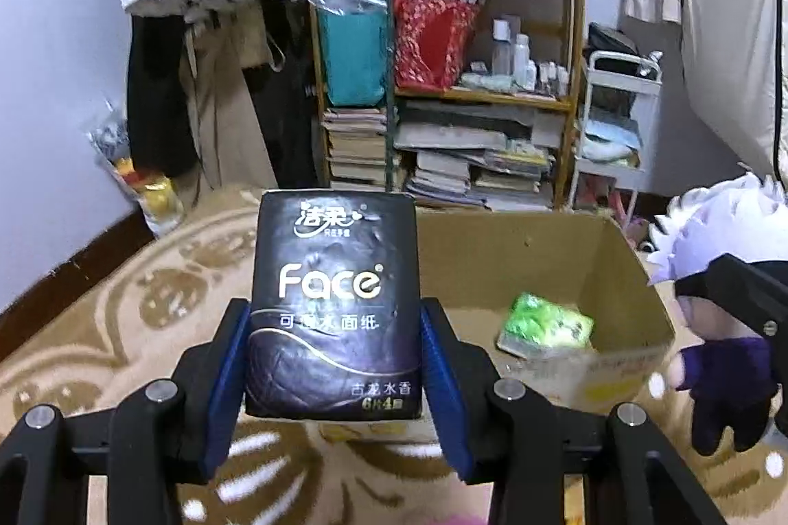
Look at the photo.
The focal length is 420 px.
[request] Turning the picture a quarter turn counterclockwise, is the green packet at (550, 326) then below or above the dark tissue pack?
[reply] above
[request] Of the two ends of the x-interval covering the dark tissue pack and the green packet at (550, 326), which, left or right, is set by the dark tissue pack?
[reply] left
